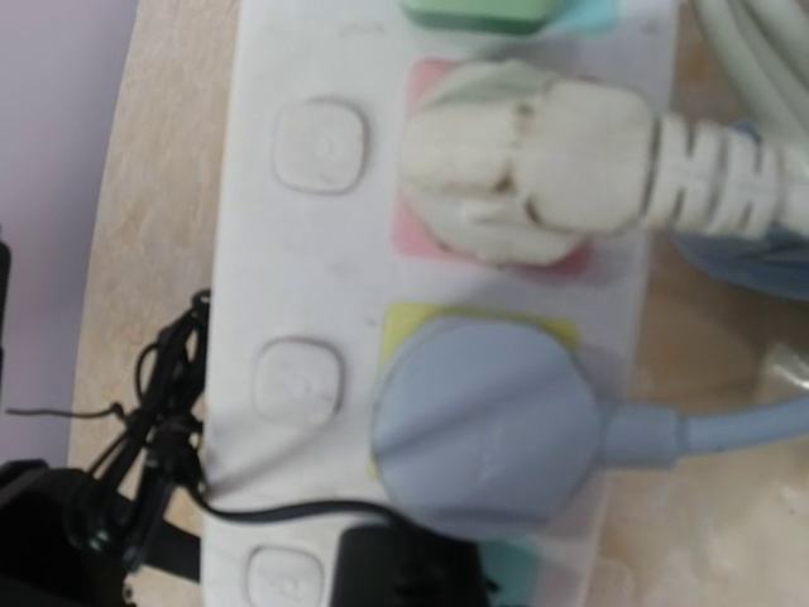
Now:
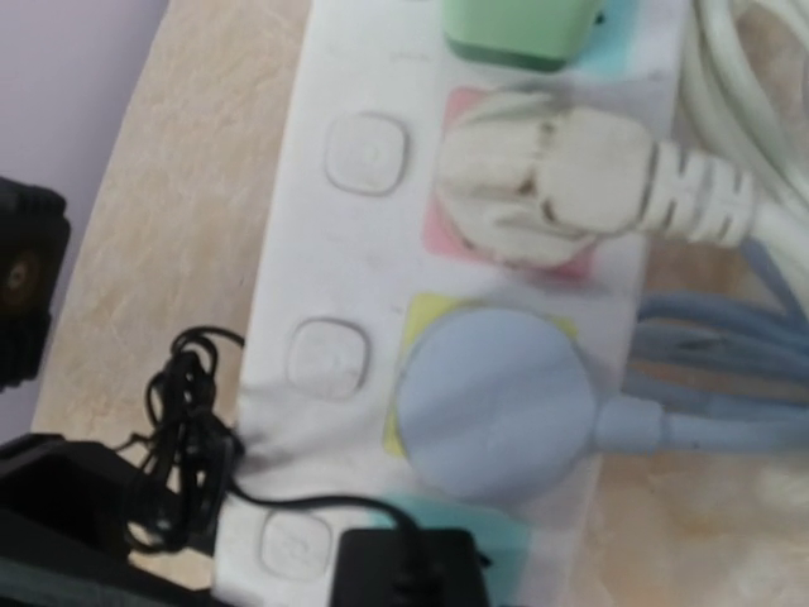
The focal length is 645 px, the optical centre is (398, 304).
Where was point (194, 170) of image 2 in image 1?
[207, 57]
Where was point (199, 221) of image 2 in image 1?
[215, 119]
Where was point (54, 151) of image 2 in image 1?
[67, 52]
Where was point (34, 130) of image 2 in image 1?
[42, 33]
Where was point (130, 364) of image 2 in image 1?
[159, 288]
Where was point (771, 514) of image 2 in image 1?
out of view
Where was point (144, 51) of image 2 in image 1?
out of view
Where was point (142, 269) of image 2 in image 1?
[163, 178]
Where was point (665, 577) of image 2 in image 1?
out of view
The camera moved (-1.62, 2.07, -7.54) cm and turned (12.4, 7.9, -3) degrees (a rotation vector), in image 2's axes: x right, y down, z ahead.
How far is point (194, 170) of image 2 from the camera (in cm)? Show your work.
Match in image 1: (207, 57)
Lens distortion: too large to triangulate
Depth by eye ≈ 47.0 cm
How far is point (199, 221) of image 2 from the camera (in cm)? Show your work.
Match in image 1: (215, 119)
Lens distortion: small
Corrected for the turn = (215, 119) rotated by (-12.4, -7.9, 3) degrees = (130, 247)
Parallax in x = 130 − 199 = -69 px
Pixels from centre = 130 − 398 = -268 px
Depth = (focal length × move right − pixels from centre × move ahead) ÷ parallax = (645 × (-1.62) − (-268) × (-7.54)) ÷ (-69) = (-1044.9 − 2020.72) ÷ (-69) = -3065.62 ÷ (-69) = 44.4 cm
